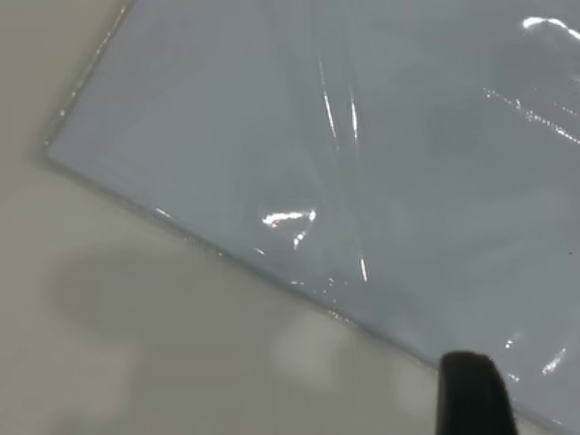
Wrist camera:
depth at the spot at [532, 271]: 13.8 inches
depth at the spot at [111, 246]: 13.4 inches
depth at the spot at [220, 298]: 13.4 inches
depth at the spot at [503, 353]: 13.6 inches
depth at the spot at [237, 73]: 13.7 inches
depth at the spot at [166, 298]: 13.4 inches
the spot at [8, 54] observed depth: 13.5 inches
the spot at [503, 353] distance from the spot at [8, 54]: 9.2 inches
